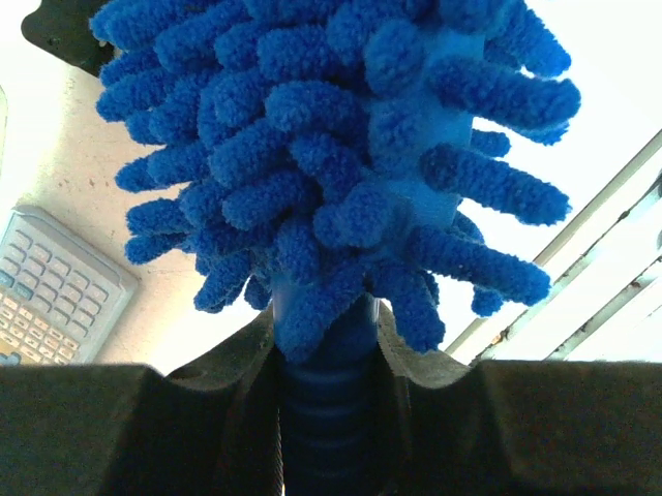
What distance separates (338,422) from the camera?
0.307ft

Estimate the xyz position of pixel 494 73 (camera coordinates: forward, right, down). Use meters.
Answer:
(0.061, 0.025, -0.026)

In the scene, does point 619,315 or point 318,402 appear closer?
point 318,402

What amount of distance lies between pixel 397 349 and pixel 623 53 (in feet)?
0.581

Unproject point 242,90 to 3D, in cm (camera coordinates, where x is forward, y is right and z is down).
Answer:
(6.7, -1.5, -2.6)

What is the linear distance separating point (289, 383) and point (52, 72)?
22.2cm

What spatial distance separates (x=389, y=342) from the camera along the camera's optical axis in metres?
0.095

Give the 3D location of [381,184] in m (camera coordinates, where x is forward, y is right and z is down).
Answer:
(0.069, 0.008, -0.011)

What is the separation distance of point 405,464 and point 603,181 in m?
0.188

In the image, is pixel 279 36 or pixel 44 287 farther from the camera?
pixel 44 287

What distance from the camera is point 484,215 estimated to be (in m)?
0.206

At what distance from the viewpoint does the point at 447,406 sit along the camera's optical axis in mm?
44

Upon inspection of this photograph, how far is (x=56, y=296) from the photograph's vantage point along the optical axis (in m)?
0.240

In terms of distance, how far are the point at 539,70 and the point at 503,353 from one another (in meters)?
0.193

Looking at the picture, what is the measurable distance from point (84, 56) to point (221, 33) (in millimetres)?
173

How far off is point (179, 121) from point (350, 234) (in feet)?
0.124

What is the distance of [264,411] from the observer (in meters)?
0.080

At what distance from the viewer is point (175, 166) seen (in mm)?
77

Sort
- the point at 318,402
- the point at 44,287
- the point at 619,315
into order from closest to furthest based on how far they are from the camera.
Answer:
1. the point at 318,402
2. the point at 619,315
3. the point at 44,287

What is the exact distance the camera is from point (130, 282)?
0.790ft

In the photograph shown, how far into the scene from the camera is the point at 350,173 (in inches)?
2.63

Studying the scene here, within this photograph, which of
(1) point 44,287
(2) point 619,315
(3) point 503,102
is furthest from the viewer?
(1) point 44,287

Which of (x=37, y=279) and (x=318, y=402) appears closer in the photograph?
(x=318, y=402)
